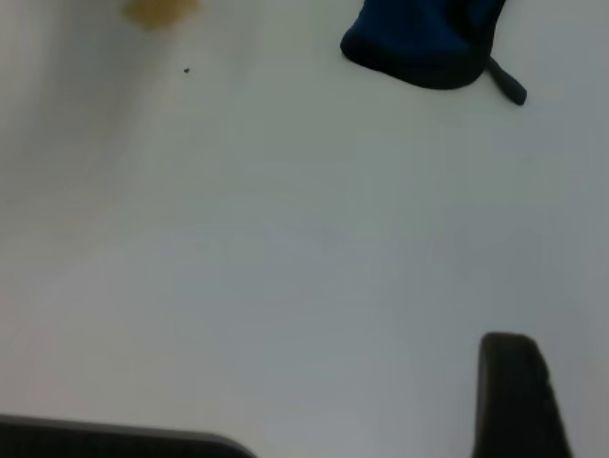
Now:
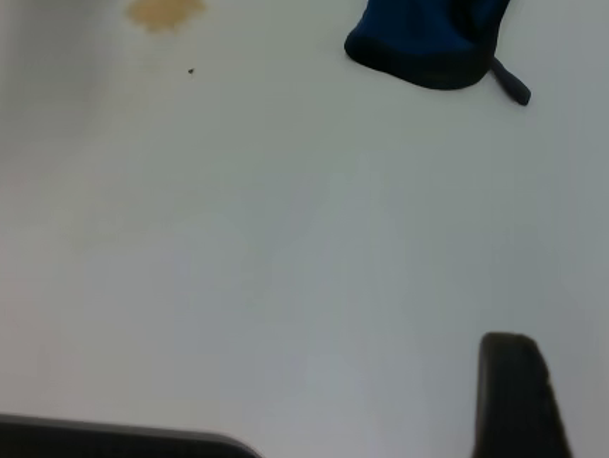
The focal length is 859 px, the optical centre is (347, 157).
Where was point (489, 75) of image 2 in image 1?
[485, 75]
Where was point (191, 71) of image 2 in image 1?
[187, 71]
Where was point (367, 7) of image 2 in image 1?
[363, 7]
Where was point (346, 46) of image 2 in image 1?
[342, 45]
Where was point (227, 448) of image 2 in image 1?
[223, 448]
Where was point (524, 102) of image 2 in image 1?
[520, 102]
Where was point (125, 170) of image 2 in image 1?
[121, 170]
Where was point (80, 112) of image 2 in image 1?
[76, 112]
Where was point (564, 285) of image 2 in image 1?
[560, 284]
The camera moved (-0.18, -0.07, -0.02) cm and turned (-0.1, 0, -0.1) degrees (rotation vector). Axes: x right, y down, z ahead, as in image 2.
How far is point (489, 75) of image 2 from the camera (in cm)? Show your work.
Match in image 1: (485, 75)
Lens distortion: small
With the camera's turn undone = (485, 75) rotated by (0.1, 0, 0.1) degrees = (485, 74)
Parallax in x = 485 - 489 = -4 px, too small to triangulate
Estimated depth ~ 58.1 cm
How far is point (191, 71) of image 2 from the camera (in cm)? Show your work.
Match in image 1: (187, 71)
Lens distortion: small
With the camera's turn undone = (187, 71) rotated by (0.1, 0, 0.1) degrees = (187, 69)
Parallax in x = 187 - 191 = -4 px, too small to triangulate
Estimated depth ~ 58.5 cm
